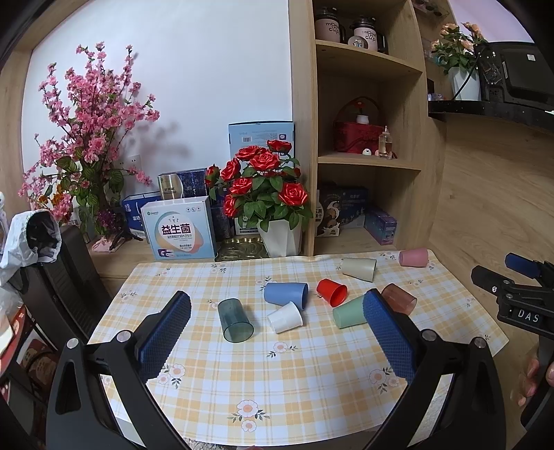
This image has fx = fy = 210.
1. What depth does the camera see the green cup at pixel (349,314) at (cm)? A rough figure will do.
45 centimeters.
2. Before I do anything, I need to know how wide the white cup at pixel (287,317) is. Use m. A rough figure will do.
0.07 meters.
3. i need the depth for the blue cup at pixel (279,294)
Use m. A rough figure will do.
0.53 meters.
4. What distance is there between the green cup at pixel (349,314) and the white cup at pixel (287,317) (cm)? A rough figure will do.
14 centimeters.
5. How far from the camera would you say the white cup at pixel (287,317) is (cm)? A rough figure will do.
46 centimeters.
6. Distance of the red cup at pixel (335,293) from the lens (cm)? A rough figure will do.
56 centimeters.
